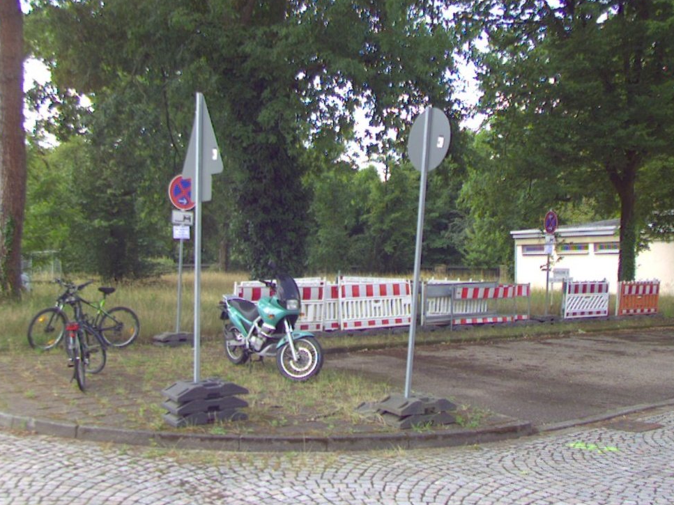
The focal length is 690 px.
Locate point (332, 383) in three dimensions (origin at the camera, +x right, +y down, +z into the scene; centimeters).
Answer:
(-6, 160, 869)

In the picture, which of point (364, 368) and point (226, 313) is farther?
point (364, 368)

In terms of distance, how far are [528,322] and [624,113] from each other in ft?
20.5

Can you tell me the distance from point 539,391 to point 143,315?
720 centimetres

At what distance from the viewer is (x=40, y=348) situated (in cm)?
1077

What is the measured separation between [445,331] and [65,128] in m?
13.0

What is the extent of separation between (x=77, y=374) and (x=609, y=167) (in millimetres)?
19428

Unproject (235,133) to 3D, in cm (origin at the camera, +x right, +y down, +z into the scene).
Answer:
(-211, -236, 1428)

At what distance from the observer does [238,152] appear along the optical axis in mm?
14728

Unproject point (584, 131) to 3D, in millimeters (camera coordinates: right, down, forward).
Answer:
(6723, -3172, 19468)

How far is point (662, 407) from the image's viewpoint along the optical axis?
861 cm

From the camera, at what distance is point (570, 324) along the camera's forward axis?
57.9 feet

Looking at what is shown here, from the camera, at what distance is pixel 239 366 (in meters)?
9.84

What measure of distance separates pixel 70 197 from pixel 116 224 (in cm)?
241

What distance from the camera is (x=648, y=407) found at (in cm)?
851

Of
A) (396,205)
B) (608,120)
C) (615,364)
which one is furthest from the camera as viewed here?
(396,205)

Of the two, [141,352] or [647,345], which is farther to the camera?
[647,345]

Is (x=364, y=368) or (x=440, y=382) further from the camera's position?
(x=364, y=368)

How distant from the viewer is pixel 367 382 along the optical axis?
29.3 ft

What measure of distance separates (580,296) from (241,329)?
12803mm

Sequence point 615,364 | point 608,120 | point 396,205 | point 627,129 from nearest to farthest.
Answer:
point 615,364 < point 627,129 < point 608,120 < point 396,205

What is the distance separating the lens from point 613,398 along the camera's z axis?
29.4 feet

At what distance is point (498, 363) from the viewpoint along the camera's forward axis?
11.7m
